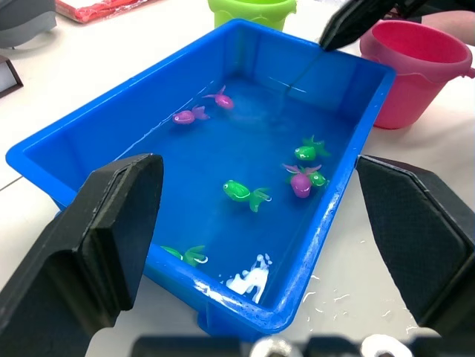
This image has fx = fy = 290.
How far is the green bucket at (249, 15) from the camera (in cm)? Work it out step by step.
Real span ≈ 9.2 cm
Edges: (214, 15), (287, 15)
Apparent span = 287 - 214 = 73 px
Distance = focal length × real span / apparent span = 290 × 9.2 / 73 = 36.5 cm
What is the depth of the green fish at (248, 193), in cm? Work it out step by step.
Real span ≈ 3.3 cm
Edges: (227, 181), (261, 201)
Apparent span = √((261 - 227)² + (201 - 181)²) = 39 px
Distance = focal length × real span / apparent span = 290 × 3.3 / 39 = 24.5 cm
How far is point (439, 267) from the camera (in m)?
0.06
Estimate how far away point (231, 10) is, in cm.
34.6
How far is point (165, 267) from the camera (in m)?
0.13
